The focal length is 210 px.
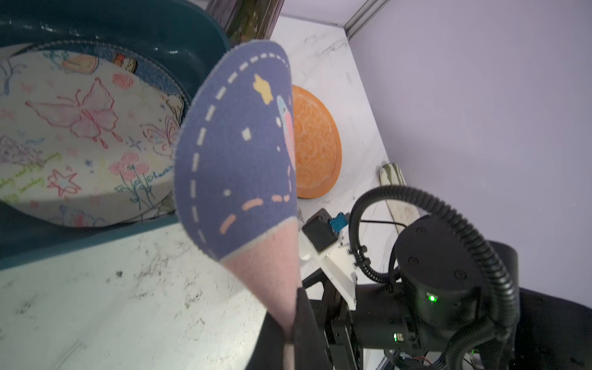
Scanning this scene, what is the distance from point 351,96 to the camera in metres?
0.533

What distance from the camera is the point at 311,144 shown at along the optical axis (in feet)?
1.372

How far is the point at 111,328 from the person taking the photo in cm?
21.6

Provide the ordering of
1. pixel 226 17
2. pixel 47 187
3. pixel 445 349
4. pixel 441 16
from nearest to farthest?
pixel 445 349, pixel 47 187, pixel 226 17, pixel 441 16

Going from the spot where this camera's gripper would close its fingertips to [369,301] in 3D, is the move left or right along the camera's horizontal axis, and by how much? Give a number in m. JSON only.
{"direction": "right", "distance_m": 0.078}

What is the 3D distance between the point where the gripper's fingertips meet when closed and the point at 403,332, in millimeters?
158

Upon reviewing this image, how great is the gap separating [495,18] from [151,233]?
0.701 metres

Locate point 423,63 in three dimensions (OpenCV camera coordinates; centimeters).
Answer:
(32.5, -27.7, 51.3)

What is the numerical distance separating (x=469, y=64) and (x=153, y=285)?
693mm

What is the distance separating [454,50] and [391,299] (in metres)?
0.542

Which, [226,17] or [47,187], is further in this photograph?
[226,17]

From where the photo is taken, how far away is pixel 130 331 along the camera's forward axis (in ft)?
0.733

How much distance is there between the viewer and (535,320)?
0.440ft

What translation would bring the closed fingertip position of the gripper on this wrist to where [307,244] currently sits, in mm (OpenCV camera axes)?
(15, 10, 120)

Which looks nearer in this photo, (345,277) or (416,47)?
(345,277)

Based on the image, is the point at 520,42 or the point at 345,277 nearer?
the point at 345,277

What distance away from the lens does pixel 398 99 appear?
57.1cm

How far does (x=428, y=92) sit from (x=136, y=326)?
692 mm

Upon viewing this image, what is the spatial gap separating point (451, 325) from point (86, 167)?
0.355m

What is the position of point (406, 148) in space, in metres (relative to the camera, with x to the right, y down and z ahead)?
(0.325, -0.090, 0.592)

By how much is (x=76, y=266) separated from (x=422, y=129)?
27.35 inches

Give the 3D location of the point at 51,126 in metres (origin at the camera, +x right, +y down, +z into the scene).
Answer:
(-0.238, -0.051, 0.204)

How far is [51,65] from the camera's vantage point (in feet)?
0.703

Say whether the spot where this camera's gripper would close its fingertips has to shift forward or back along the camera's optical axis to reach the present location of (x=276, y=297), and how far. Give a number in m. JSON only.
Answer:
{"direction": "back", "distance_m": 0.030}

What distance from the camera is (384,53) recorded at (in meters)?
0.564

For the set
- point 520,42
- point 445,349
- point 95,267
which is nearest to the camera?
point 445,349

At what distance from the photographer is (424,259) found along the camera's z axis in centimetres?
15.8
